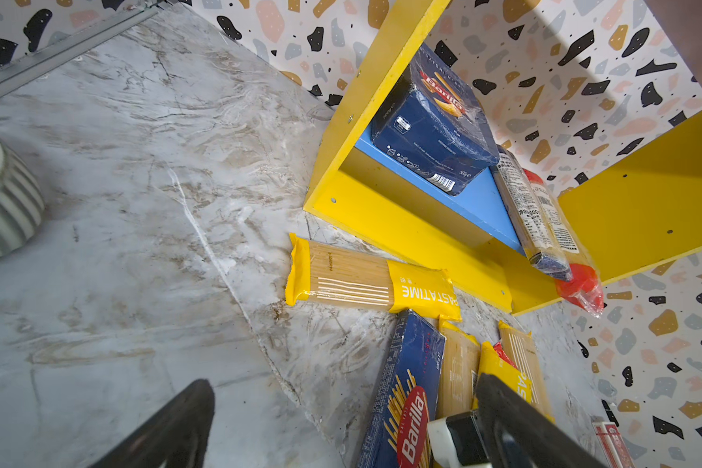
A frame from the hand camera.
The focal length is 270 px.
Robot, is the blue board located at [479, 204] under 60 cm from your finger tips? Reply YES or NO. YES.
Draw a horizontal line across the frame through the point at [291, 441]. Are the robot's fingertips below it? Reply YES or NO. NO.
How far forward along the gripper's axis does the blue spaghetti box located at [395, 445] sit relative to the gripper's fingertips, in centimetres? 10.1 cm forward.
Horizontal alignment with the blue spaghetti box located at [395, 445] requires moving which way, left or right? Right, that's it.
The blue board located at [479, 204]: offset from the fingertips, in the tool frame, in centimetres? The gripper should go 20.8 cm right, 4.3 cm down and 32.4 cm forward.
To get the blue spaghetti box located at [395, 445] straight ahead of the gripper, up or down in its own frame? It's down.
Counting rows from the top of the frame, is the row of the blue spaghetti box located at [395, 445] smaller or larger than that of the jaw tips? The row number is larger for the blue spaghetti box located at [395, 445].
